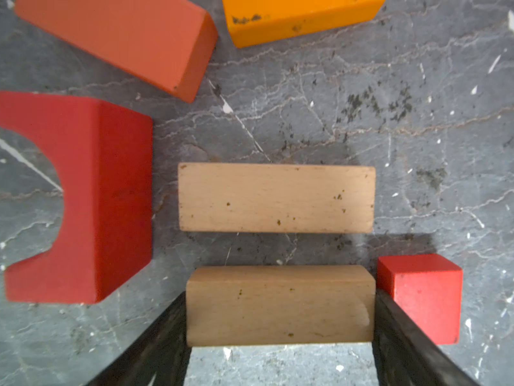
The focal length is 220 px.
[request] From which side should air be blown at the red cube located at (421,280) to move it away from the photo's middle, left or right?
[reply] Left.
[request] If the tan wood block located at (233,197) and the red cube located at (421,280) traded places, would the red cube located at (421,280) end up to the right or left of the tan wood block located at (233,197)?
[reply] Left.
